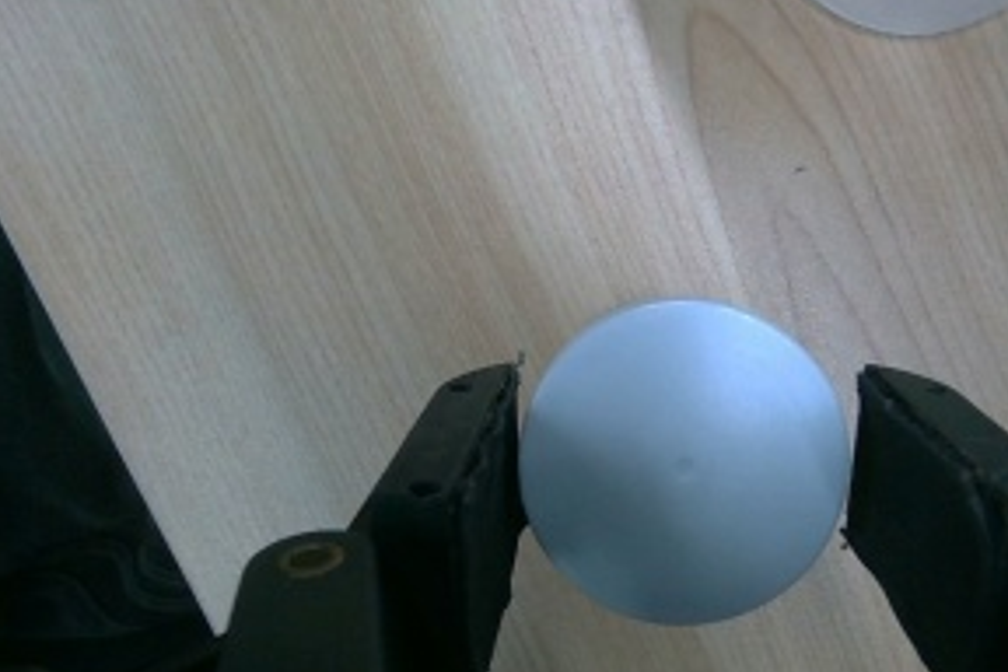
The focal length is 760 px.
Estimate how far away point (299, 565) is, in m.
0.067
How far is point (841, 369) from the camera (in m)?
0.145
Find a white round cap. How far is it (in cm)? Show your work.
Pixel: (680, 439)
Opposite edges: (519, 462), (848, 462)
Span in pixels = 848 - 519 = 329 px
Actual span: about 3.7 cm
Distance = focal length * actual span / span in pixels = 760 * 3.7 / 329 = 8.5 cm
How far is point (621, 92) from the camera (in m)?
0.140
